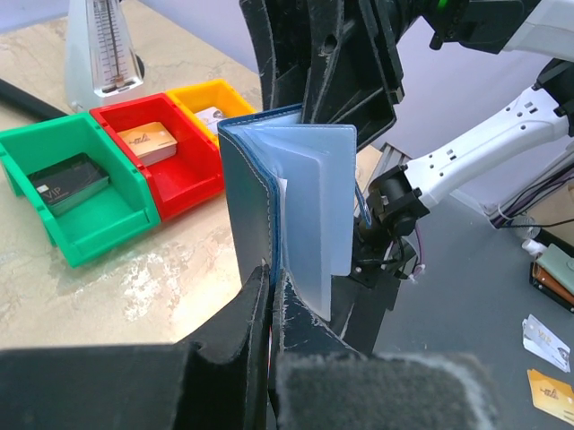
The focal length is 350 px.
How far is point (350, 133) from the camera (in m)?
0.148
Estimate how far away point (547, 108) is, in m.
0.419
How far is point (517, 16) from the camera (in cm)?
26.4
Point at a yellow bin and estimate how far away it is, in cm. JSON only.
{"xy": [216, 93], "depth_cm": 62.8}
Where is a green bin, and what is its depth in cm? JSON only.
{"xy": [100, 235], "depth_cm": 42.1}
